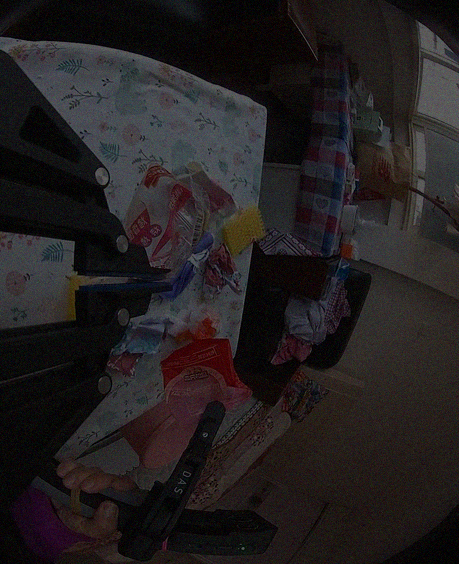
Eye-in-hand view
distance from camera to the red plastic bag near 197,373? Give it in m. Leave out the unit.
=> 0.204
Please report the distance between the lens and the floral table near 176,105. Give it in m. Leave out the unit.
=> 0.190
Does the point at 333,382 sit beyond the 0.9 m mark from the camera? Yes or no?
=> yes
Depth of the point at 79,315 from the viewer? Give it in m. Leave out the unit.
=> 0.067
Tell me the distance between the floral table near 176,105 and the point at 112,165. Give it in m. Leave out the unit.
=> 0.108
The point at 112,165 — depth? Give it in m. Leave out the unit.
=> 0.172
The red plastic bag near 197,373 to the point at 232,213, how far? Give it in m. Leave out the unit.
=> 0.195
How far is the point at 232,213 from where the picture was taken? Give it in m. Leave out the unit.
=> 0.269
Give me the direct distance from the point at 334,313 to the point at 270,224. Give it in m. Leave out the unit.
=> 0.753
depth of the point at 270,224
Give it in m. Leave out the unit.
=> 1.039
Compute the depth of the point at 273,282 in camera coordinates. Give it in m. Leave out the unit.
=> 1.017
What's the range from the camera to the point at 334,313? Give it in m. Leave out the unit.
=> 1.291
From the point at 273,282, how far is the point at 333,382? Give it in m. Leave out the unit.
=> 1.144
